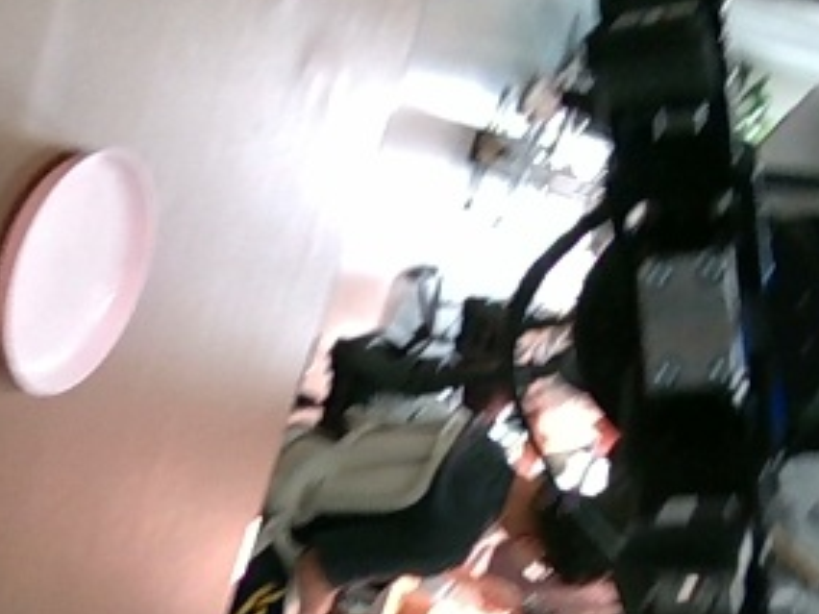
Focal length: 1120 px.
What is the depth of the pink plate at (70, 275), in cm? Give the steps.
Physical size ≈ 18.9 cm
Opposite edges: (26, 391), (116, 150)
Size in pixels = √((116 − 26)² + (391 − 150)²) = 257 px
Distance from the camera = focal length × physical size ÷ size in pixels = 1120 × 18.9 ÷ 257 = 82.4 cm
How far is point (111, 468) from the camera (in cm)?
104.9
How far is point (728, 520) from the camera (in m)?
0.304
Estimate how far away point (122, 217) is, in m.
0.871
